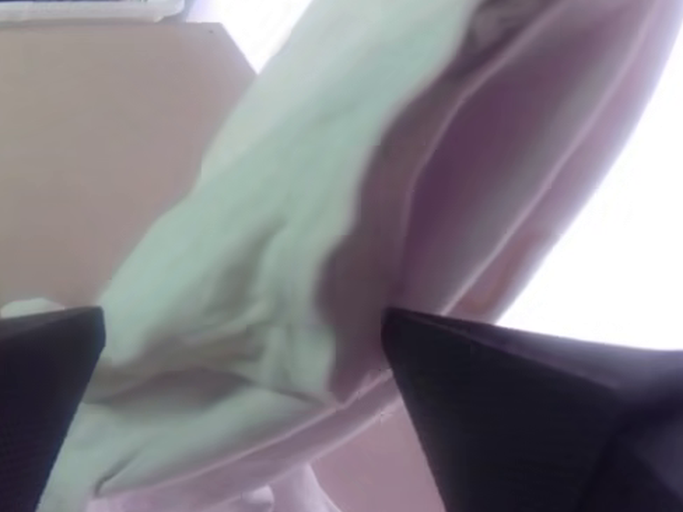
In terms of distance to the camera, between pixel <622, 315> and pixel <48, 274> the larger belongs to pixel <622, 315>.
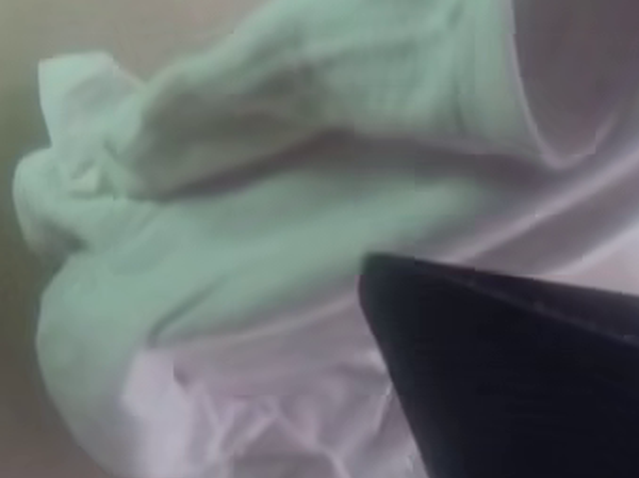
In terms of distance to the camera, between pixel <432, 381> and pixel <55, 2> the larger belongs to pixel <55, 2>.
